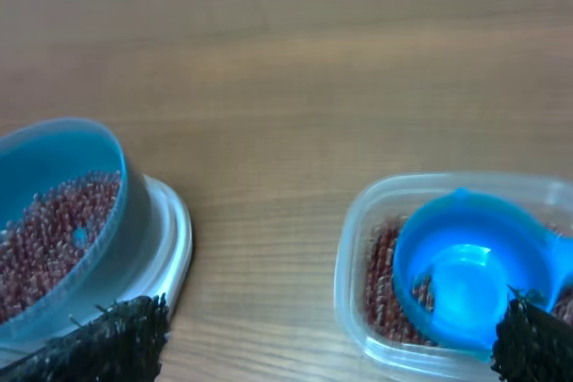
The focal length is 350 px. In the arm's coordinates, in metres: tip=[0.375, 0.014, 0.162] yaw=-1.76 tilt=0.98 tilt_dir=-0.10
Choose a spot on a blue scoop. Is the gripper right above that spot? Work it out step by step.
Blue scoop: at (467, 278)
Going straight down, the gripper lands at: (364, 354)
Error right in the picture ≈ 0.066 m
Error up in the picture ≈ 0.045 m
Picture right, in the arm's axes = (cos(yaw), sin(yaw)) = (cos(-1.76), sin(-1.76)) = (-0.188, -0.982)
Picture up, in the arm's axes = (-sin(yaw), cos(yaw)) = (0.982, -0.188)
Move = error right * picture right + error up * picture up = 0.066 * (-0.188, -0.982) + 0.045 * (0.982, -0.188) = (0.032, -0.073) m
Target = tip + move = (0.375, 0.014) + (0.032, -0.073) = (0.407, -0.059) m
Distance to move = sqrt(0.032^2 + (-0.073)^2) = 0.080 m
Lined up (within 0.02 m)? 0.080 >= 0.02, so no
